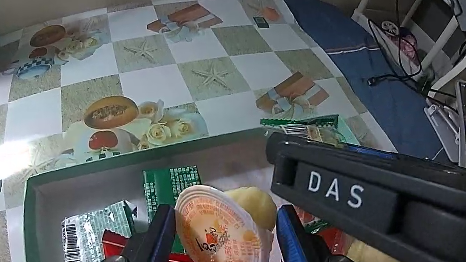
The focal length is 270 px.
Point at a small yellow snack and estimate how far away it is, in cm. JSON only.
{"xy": [255, 200], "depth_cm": 11.3}
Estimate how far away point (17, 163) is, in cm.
18.9
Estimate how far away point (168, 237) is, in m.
0.097
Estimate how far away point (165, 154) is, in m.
0.203
